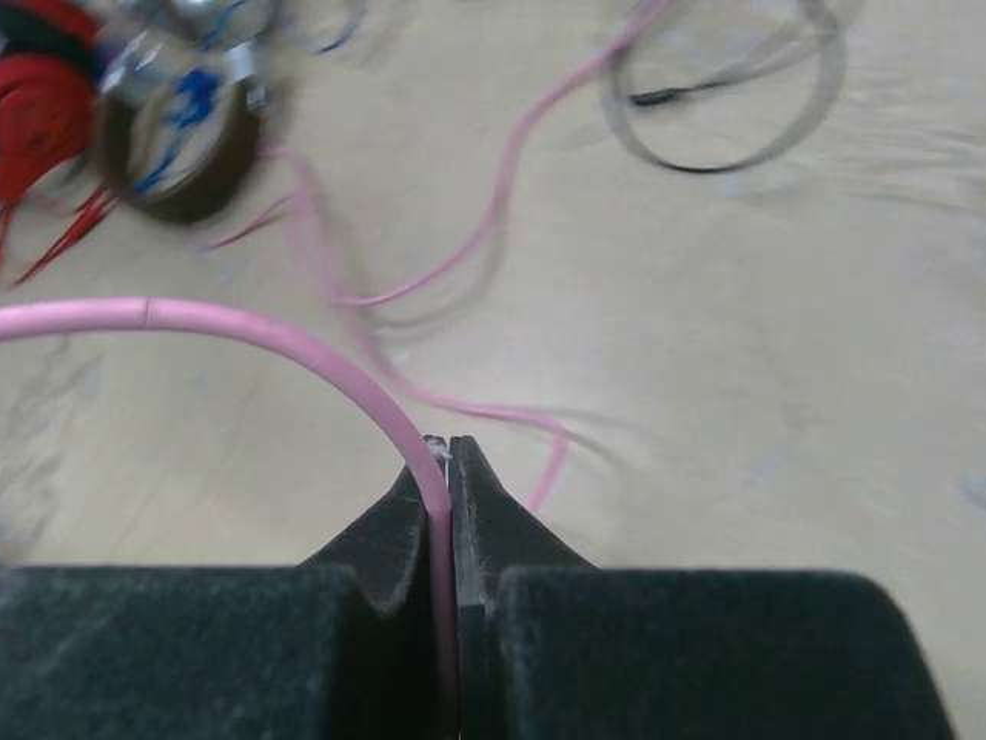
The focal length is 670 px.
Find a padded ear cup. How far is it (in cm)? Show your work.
Position in the image: (31, 96)
Edge pixels: (14, 200), (41, 54)
Size in pixels = √((41 - 14)² + (200 - 54)²) = 148 px
Physical size ≈ 11.8 cm
Distance from the camera = focal length × physical size / size in pixels = 670 × 11.8 / 148 = 53.4 cm
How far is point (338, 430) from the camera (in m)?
0.373
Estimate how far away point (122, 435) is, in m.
0.453
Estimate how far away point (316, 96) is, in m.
0.448
